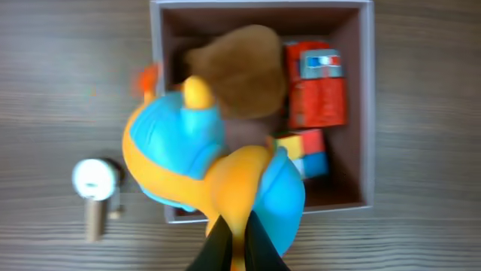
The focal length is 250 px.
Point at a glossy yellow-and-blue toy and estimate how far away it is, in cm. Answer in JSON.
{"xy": [192, 177], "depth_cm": 10.3}
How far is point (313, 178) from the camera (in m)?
0.27
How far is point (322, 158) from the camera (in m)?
0.27
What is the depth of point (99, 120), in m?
0.29
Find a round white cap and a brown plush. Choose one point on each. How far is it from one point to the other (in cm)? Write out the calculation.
Round white cap: at (94, 174), depth ≈ 28.0 cm
Brown plush: at (237, 63), depth ≈ 22.1 cm
Difference across the image ≈ 20.0 cm
Depth difference = 28.0 − 22.1 = 5.9 cm
Straight-line distance = √(difference across the image² + depth difference²) = √(20.0² + 5.9²) = 20.9 cm
